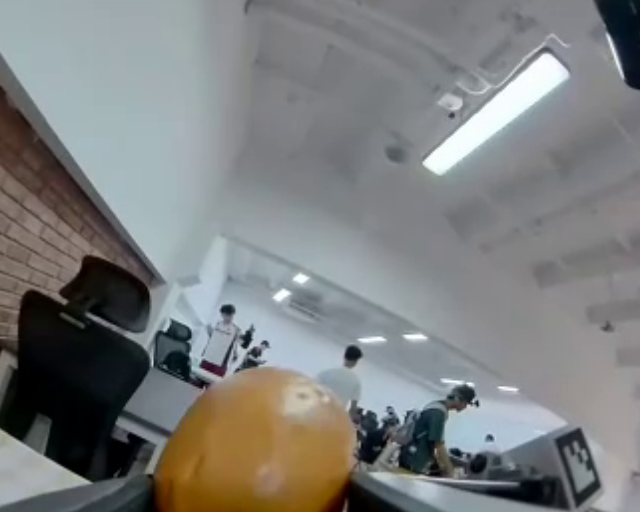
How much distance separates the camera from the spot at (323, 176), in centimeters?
Close to 343.6 cm.
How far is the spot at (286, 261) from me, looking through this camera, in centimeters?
Around 309.1 cm.
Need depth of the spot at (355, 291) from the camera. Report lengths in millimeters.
Depth: 3206 mm.
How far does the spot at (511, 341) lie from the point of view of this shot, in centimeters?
Somewhere near 378.6 cm.
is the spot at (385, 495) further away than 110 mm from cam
Nope.
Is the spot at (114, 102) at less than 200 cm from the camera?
Yep.
